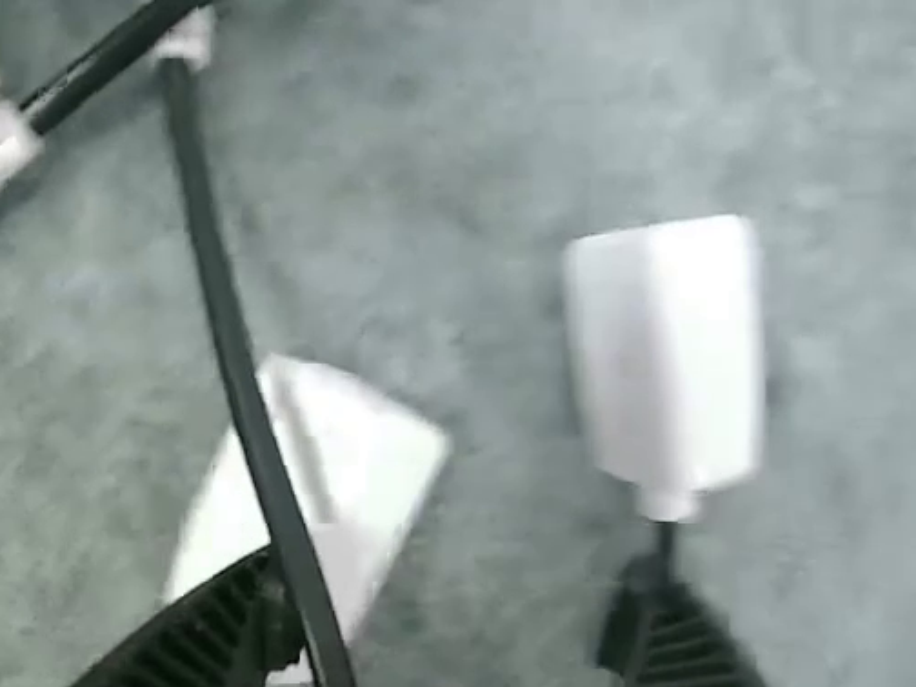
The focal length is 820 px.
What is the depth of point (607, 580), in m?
0.175
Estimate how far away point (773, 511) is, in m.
0.185
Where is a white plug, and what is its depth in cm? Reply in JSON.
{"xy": [662, 295], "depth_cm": 14.1}
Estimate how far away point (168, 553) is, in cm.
15.0
